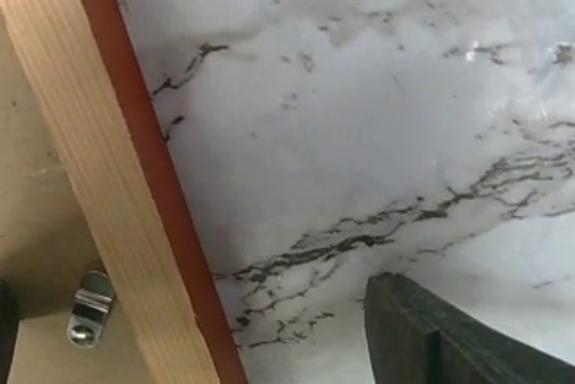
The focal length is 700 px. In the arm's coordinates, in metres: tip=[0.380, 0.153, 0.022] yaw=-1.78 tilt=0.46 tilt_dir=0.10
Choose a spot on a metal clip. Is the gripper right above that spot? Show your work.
Metal clip: pixel (96, 294)
Spot straight below the gripper: (188, 292)
Error right in the image ≈ -0.021 m
Error up in the image ≈ -0.003 m
Image right, in the arm's axes = (cos(yaw), sin(yaw)) = (cos(-1.78), sin(-1.78)) = (-0.208, -0.978)
Image up, in the arm's axes = (-sin(yaw), cos(yaw)) = (0.978, -0.208)
Move = error right * image right + error up * image up = -0.021 * (-0.208, -0.978) + (-0.003) * (0.978, -0.208) = (0.001, 0.021) m
Target = tip + move = (0.380, 0.153) + (0.001, 0.021) = (0.381, 0.174) m
Length of the move = sqrt(0.001^2 + 0.021^2) = 0.021 m
Lined up (within 0.02 m)? 0.021 >= 0.02, so no
